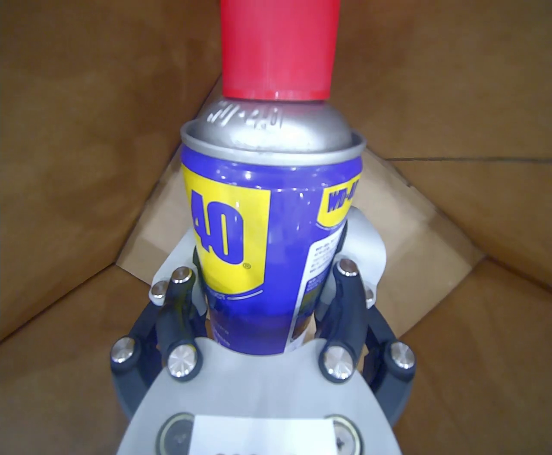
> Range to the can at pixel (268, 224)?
~59 mm.
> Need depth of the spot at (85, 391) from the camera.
~108 mm.
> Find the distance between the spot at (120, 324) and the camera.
~154 mm.
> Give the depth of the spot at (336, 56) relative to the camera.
~87 mm.
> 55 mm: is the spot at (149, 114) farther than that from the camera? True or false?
True.
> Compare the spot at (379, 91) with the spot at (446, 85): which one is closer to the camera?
The spot at (446, 85).
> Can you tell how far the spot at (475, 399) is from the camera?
~129 mm.
